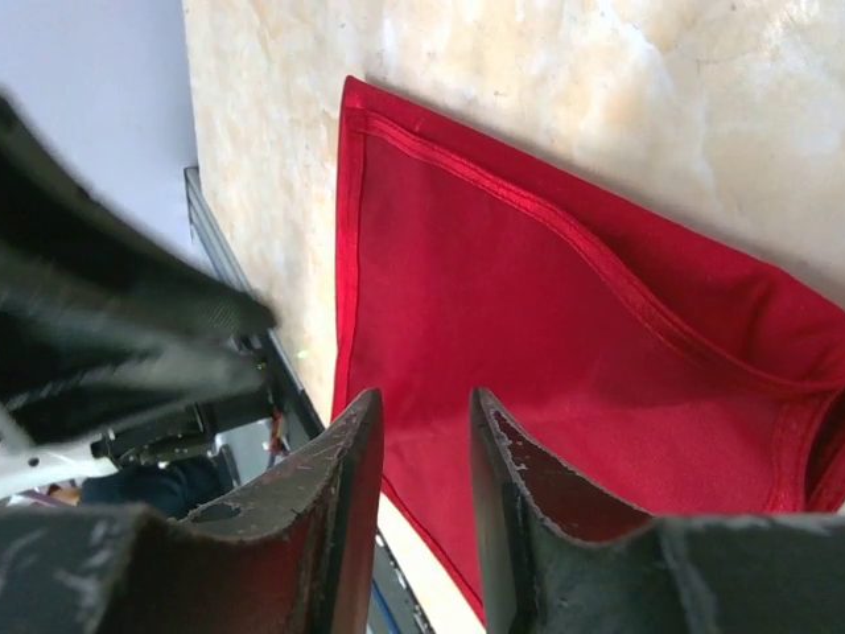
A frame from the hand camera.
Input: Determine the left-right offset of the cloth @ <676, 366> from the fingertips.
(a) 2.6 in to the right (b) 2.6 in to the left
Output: a
